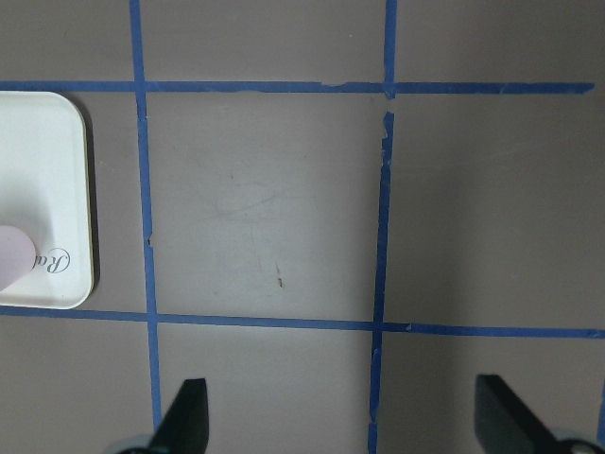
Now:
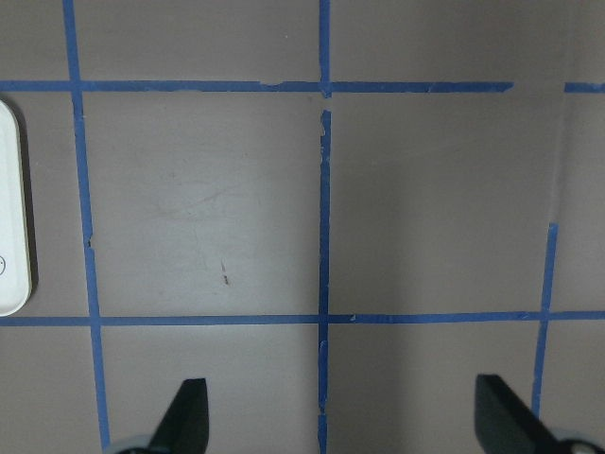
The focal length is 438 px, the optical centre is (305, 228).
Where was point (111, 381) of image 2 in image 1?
[165, 376]
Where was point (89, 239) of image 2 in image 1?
[148, 238]
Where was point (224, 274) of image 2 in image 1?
[279, 277]
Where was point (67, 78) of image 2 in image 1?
[132, 79]
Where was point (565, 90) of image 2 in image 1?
out of view
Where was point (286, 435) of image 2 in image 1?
[335, 441]
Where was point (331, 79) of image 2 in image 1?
[395, 80]
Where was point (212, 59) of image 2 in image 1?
[274, 59]
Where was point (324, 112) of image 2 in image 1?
[387, 113]
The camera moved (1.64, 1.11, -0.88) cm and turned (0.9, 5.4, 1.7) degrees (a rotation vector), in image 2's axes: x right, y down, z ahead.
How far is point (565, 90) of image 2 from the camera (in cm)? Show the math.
In image 1: out of view, so can't triangulate
Estimated depth ≈ 43.4 cm
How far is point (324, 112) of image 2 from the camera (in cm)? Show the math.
In image 1: (387, 113)
Lens distortion: small
Without the rotation = (387, 113) rotated by (-0.9, -5.4, -1.7) degrees = (341, 120)
Disparity in x = 341 - 324 = 17 px
Pixels from centre = 341 - 305 = 36 px
Depth = (focal length * move right - pixels from centre * move ahead) / disparity = (438 * 1.64 - 36 * (-0.88)) / 17 = (718.32 - (-31.68)) / 17 = 750 / 17 = 44.1 cm
